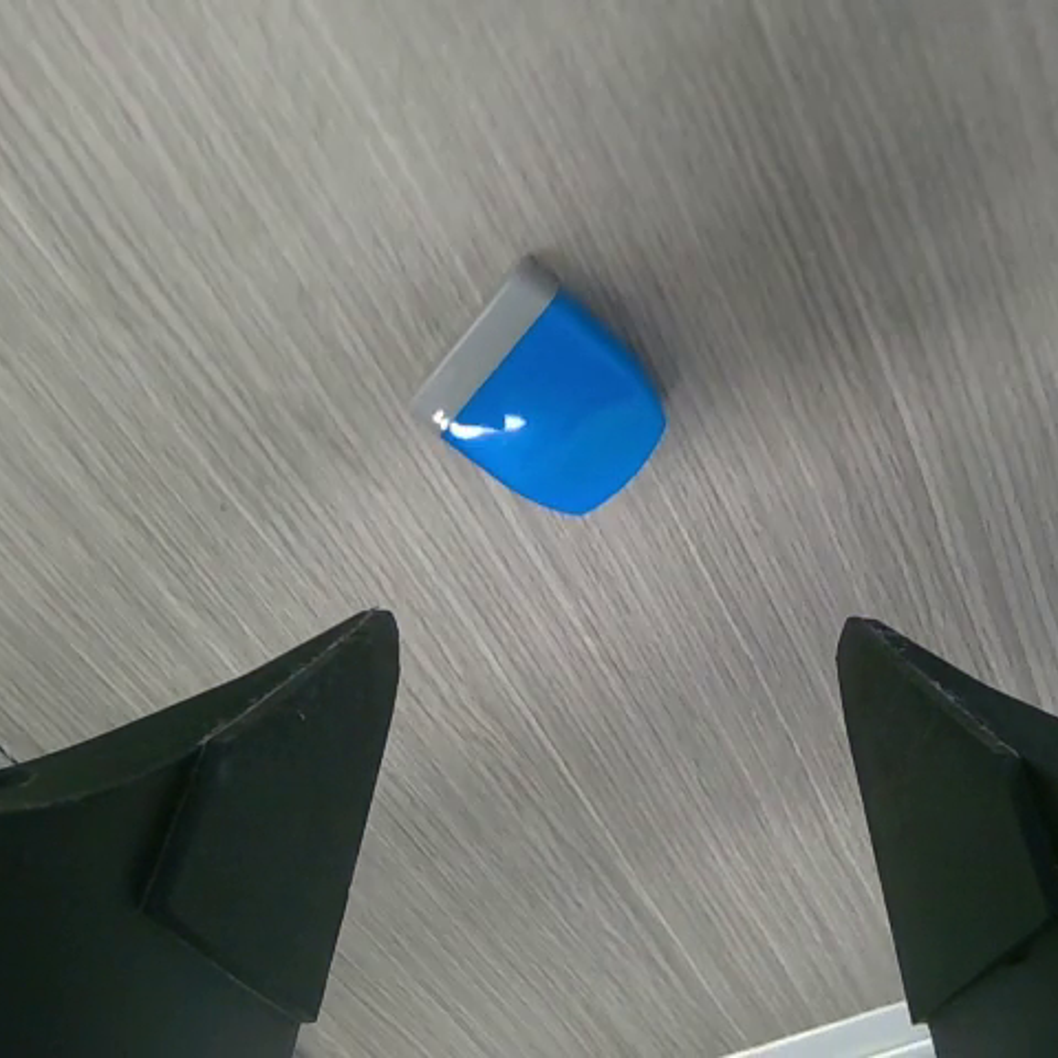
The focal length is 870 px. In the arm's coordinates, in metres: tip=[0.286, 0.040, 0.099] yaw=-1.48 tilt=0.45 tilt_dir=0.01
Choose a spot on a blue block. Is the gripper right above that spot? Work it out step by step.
Blue block: at (541, 397)
Where the gripper would land: (606, 491)
Error right in the image: about -0.015 m
Error up in the image: about 0.024 m
Image right, in the arm's axes = (cos(yaw), sin(yaw)) = (cos(-1.48), sin(-1.48)) = (0.091, -0.996)
Image up, in the arm's axes = (-sin(yaw), cos(yaw)) = (0.996, 0.091)
Move = error right * image right + error up * image up = -0.015 * (0.091, -0.996) + 0.024 * (0.996, 0.091) = (0.023, 0.017) m
Goal = tip + move = (0.286, 0.040) + (0.023, 0.017) = (0.309, 0.057) m
Distance to move = sqrt(0.023^2 + 0.017^2) = 0.029 m
Lined up (within 0.02 m)? 0.029 >= 0.02, so no
